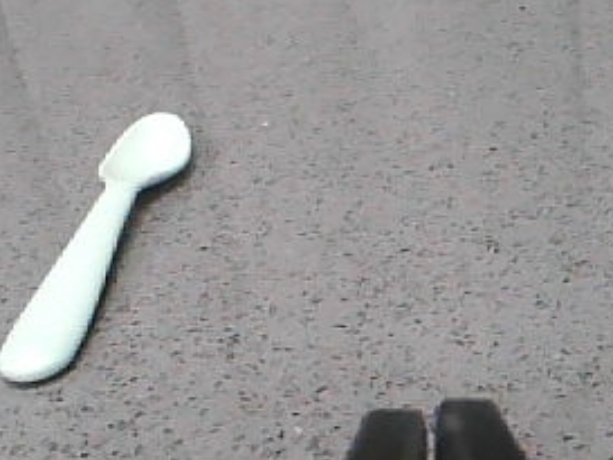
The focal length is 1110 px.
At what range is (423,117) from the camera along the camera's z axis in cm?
44.6

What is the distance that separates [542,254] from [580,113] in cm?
11.0

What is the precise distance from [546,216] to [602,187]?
0.03 m

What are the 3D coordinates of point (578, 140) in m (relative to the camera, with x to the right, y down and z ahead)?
(0.102, -0.034, 0.410)

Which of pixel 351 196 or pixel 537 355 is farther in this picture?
pixel 351 196

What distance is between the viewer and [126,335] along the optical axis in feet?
1.10

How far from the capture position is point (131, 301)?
352mm

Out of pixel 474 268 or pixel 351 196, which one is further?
pixel 351 196

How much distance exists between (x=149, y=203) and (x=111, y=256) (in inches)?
1.90

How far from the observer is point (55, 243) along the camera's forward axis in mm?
394

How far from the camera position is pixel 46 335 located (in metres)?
0.33

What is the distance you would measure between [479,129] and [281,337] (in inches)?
5.85

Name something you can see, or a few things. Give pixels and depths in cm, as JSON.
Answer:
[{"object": "spoon", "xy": [93, 277], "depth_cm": 35.4}]

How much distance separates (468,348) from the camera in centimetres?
30.5

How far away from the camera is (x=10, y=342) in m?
0.33

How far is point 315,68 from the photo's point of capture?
0.51 metres

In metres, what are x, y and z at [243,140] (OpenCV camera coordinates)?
(-0.025, -0.036, 0.451)

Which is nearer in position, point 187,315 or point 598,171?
point 187,315
